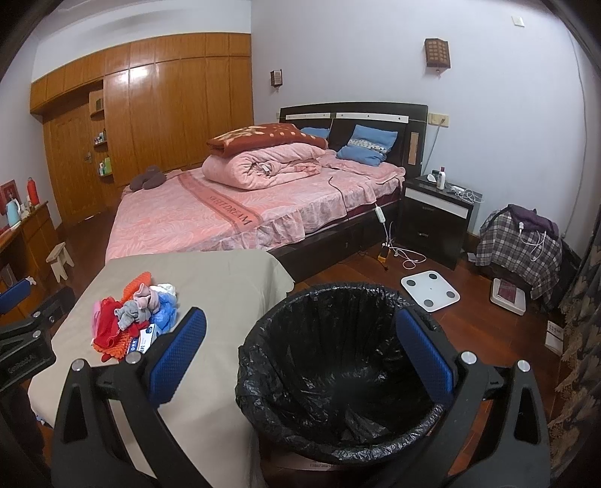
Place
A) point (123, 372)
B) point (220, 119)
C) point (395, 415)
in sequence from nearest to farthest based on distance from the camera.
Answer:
point (123, 372) → point (395, 415) → point (220, 119)

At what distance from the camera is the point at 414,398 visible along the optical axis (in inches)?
11.34

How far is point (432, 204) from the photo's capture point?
1.243 m

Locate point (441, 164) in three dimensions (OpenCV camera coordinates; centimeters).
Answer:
(103.9, -60.5, 140.2)

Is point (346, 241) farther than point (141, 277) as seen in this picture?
Yes

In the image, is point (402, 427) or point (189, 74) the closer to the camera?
point (402, 427)

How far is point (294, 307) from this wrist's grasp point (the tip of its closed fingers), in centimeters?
29.4

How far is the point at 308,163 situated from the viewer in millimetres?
1466

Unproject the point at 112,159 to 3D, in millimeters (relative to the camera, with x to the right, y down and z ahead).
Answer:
(-2553, -1169, 2158)

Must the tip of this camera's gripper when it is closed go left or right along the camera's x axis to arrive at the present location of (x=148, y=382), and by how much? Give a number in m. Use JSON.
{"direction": "left", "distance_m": 0.053}

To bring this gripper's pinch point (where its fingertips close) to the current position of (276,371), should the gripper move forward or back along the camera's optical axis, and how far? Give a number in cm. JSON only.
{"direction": "forward", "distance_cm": 19.0}

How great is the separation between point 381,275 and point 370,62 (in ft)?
5.850

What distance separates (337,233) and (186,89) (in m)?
3.014

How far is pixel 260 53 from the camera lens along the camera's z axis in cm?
250.0

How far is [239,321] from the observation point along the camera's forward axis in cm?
40.9

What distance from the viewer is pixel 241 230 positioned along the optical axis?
939 mm

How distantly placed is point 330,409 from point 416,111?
1.853 meters

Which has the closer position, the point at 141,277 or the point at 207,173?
the point at 141,277

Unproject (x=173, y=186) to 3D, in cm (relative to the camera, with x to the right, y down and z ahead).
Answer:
(-96.7, -44.9, 150.7)

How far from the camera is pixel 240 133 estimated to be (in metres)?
1.251

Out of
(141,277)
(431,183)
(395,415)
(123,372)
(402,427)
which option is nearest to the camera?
(123,372)

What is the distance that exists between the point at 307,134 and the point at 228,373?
1.388 m

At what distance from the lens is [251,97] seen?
3026 mm

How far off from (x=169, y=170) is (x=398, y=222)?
118.31 inches

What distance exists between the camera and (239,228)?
930 millimetres

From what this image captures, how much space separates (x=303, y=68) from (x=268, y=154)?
174.0 cm

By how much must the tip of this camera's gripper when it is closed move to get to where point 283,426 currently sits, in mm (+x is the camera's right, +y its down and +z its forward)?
(-23, 187, 90)
